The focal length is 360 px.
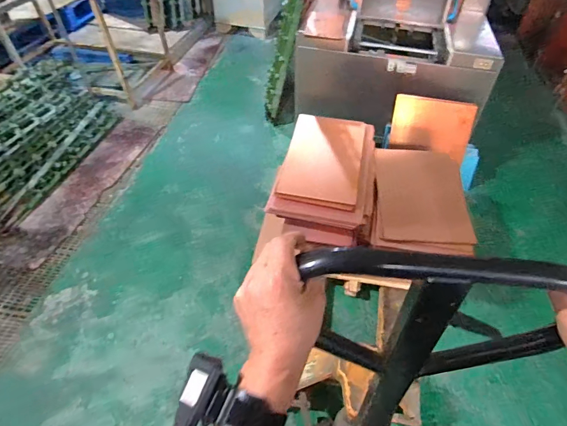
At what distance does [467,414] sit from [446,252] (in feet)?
2.025

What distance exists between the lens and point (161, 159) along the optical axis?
2324 mm

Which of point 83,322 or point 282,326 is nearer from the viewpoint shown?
point 282,326

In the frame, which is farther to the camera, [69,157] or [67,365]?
[69,157]

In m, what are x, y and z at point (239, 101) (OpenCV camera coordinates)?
(-0.318, -0.854, 2.710)

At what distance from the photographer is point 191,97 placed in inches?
108.16

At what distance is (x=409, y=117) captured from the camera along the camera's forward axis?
78.32 inches

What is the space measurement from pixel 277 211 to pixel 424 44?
153.7 cm

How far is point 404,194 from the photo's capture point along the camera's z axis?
1.550 metres

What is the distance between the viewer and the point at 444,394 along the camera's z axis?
1395 millimetres

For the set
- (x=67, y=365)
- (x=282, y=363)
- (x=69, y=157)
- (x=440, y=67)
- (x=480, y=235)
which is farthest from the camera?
(x=69, y=157)

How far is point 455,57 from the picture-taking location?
173.9 centimetres

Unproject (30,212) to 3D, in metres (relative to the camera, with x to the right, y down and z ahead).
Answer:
(-1.238, -0.018, 1.966)

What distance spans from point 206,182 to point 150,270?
0.613 m

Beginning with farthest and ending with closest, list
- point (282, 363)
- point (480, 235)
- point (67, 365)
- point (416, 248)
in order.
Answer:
1. point (480, 235)
2. point (67, 365)
3. point (416, 248)
4. point (282, 363)

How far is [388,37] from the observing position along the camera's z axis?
6.815ft

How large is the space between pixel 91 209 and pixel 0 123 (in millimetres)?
726

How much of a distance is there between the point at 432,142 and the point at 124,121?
2027 mm

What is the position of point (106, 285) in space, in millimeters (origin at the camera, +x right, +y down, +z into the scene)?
(-781, 312, 1766)

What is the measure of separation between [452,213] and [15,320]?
1920 mm

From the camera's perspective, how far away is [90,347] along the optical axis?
5.140 ft

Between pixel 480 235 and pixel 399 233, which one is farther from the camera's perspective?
pixel 480 235

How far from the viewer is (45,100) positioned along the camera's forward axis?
2.371 meters
